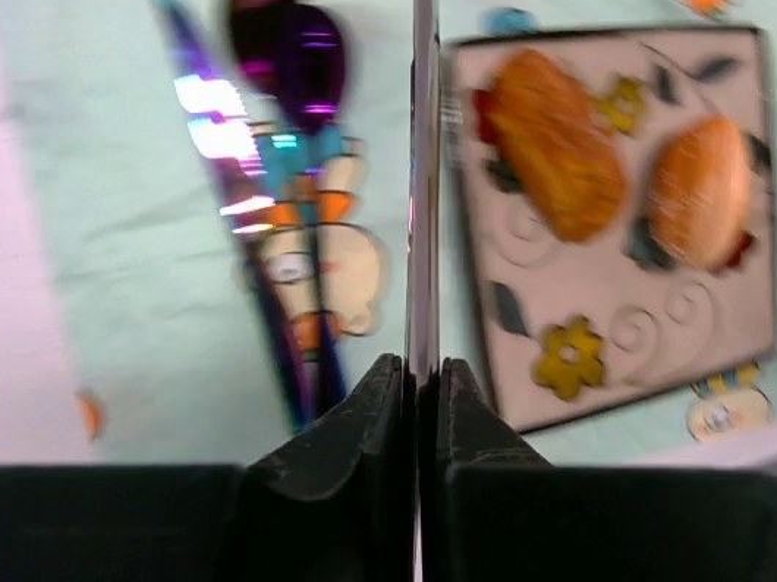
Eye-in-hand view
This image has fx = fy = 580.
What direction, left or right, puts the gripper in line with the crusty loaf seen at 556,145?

right

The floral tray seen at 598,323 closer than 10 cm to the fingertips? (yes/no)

no

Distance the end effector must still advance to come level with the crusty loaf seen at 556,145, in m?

0.162

